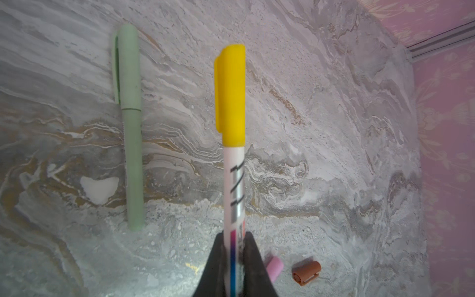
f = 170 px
Looking at the image, the brown cap at (305, 272) is positioned relative to the yellow cap at (230, 62) in this vertical direction: down.
Since the brown cap at (305, 272) won't move, the yellow cap at (230, 62) must go to the right in the image to meet it.
Increasing the gripper's distance from the pink cap at (276, 265) requires a lateral move to the left.
In image terms, the vertical direction the yellow cap at (230, 62) must move to reach the pink cap at (276, 265) is down.
Against the yellow cap at (230, 62), in depth from the camera, the brown cap at (305, 272) is farther.
